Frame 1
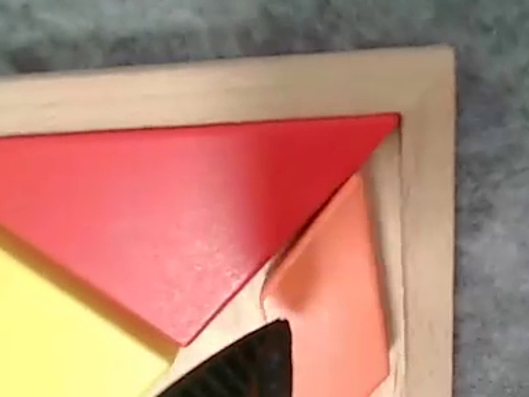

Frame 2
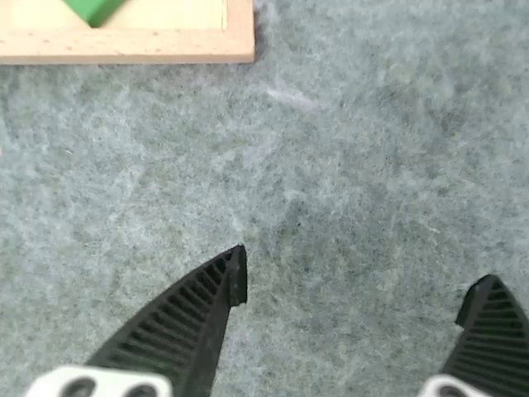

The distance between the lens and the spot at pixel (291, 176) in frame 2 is 15cm.
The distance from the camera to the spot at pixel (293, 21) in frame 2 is 15cm.
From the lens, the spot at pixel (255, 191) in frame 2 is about 15cm away.
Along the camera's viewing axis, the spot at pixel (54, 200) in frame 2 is 14cm out.
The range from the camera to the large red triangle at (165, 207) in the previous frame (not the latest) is 13cm.
